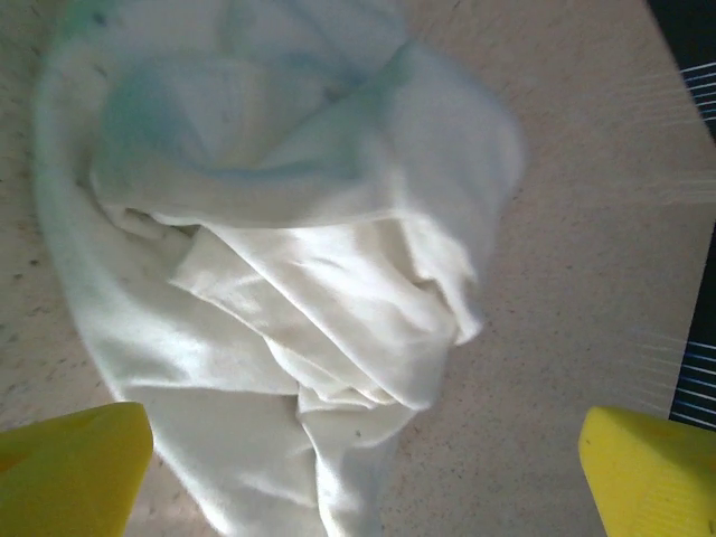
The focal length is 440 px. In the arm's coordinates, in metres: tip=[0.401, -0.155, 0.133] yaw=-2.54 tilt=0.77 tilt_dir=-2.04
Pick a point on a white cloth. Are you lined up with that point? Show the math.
White cloth: at (274, 181)
Where the gripper would land if lowered vertically: (197, 328)
Offset right in the picture ≈ 0.015 m
Offset up in the picture ≈ 0.056 m
Picture right, in the arm's axes = (cos(yaw), sin(yaw)) = (cos(-2.54), sin(-2.54)) = (-0.824, -0.566)
Picture up, in the arm's axes = (-sin(yaw), cos(yaw)) = (0.566, -0.824)
Move = offset right * picture right + offset up * picture up = 0.015 * (-0.824, -0.566) + 0.056 * (0.566, -0.824) = (0.019, -0.055) m
Target = tip + move = (0.401, -0.155) + (0.019, -0.055) = (0.420, -0.210) m
Distance to move = sqrt(0.019^2 + (-0.055)^2) = 0.058 m
Lined up (within 0.02 m)? 0.058 >= 0.02, so no
